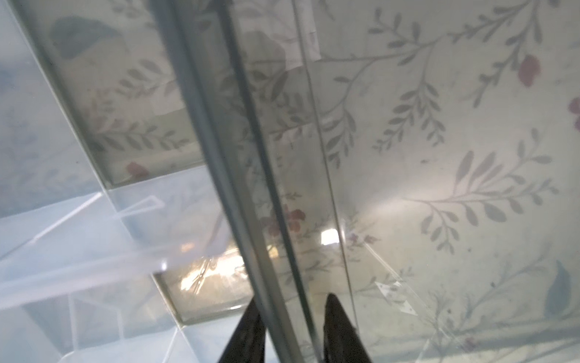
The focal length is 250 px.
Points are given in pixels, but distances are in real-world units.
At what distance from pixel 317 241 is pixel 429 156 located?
0.194 feet

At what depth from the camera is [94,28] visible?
0.273 ft

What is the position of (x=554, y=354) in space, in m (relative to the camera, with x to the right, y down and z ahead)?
(0.152, 0.092, 0.144)

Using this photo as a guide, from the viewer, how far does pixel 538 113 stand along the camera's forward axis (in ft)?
0.307

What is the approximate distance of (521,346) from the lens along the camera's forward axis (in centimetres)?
14.1

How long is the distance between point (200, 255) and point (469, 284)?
0.433ft

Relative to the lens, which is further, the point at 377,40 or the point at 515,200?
the point at 515,200

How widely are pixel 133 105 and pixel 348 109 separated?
0.081 meters

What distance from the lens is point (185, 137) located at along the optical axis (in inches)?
3.84

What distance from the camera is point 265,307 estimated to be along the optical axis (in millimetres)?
93

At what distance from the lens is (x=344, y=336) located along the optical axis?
0.249ft

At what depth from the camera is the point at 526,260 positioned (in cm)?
12.0

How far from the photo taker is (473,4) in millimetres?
80

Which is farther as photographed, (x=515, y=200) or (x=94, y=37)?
(x=515, y=200)

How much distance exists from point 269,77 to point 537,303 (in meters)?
0.172

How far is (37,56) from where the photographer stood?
0.283 ft

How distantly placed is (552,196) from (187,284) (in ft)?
0.555

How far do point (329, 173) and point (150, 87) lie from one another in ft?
0.245

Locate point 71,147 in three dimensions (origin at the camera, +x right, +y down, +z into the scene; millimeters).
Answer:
(-85, -13, 99)

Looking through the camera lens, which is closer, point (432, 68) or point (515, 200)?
point (432, 68)

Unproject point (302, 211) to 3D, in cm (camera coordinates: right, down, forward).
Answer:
(0.5, 1.2, 11.0)
